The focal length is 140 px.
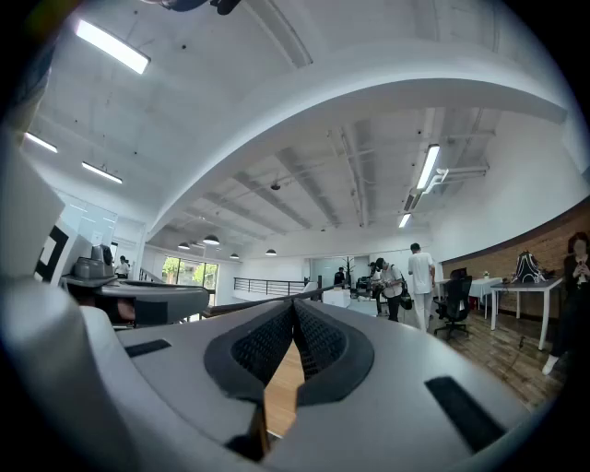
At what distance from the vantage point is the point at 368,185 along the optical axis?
326.3 cm

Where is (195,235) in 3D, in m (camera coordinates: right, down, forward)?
(-5.357, 0.124, 6.572)

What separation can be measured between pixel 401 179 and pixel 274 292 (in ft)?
23.04

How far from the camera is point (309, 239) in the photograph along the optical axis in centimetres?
685.7

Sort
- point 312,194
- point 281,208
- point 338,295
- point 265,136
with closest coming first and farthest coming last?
point 265,136, point 338,295, point 312,194, point 281,208

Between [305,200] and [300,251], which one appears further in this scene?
[300,251]

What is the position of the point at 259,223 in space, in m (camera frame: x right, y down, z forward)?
(-1.500, -0.410, 5.731)

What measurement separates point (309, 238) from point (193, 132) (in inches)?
237.39

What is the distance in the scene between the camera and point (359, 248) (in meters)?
5.72

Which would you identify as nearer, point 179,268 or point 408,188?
point 408,188

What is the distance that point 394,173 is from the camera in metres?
2.71

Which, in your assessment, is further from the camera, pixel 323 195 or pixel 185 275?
pixel 185 275

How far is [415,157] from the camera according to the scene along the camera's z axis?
212.0 cm

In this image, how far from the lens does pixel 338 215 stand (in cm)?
524.9

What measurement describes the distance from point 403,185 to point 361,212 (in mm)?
1602

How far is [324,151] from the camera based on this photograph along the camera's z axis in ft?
8.26

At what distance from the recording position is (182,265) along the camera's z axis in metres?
6.15

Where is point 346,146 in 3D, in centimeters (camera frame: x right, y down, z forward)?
(91.5, -156.3, 216.7)

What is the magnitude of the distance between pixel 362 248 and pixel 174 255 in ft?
29.53

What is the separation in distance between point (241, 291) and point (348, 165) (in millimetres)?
8006

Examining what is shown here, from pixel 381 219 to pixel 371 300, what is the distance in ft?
12.88

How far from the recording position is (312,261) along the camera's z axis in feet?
22.54

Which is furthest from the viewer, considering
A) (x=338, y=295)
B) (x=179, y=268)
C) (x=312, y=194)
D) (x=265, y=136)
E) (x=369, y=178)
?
(x=179, y=268)
